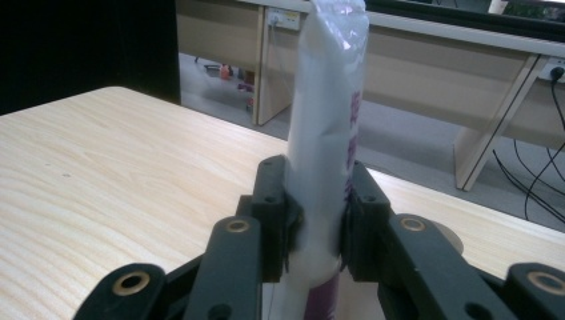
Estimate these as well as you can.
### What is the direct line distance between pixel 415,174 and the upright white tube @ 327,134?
Roughly 63.6 inches.

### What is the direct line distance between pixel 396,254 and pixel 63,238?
Roughly 10.6 inches.

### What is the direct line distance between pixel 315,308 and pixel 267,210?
Roughly 1.4 inches.

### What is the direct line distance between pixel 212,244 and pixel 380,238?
Roughly 1.7 inches.

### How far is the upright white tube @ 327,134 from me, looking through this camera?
Approximately 2.9 inches.

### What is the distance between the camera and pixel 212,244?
2.5 inches from the camera.

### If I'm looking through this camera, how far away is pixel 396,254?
About 2.5 inches.

